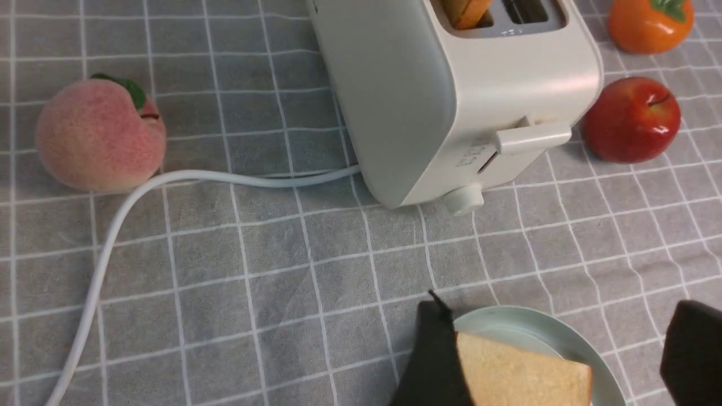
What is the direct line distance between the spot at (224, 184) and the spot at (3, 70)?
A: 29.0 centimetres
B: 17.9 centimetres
B: 17.9 centimetres
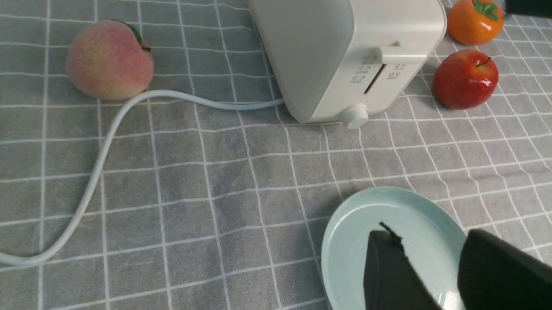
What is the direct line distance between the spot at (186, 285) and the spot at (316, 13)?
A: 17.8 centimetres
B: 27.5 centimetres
B: 27.5 centimetres
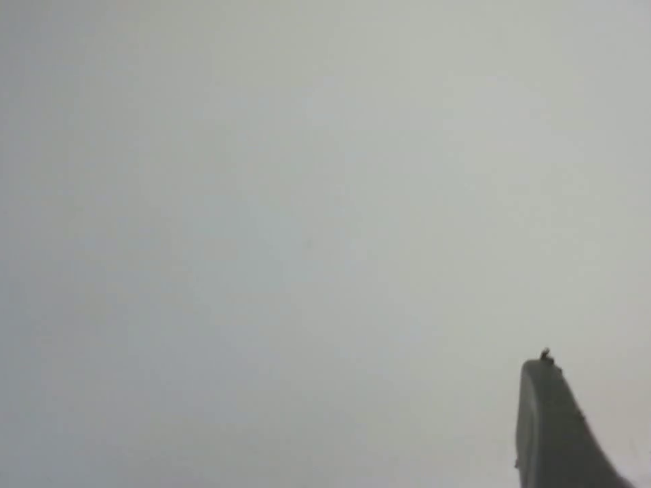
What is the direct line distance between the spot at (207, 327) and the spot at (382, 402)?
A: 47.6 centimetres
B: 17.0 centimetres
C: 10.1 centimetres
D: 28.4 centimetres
B: 17.0 centimetres
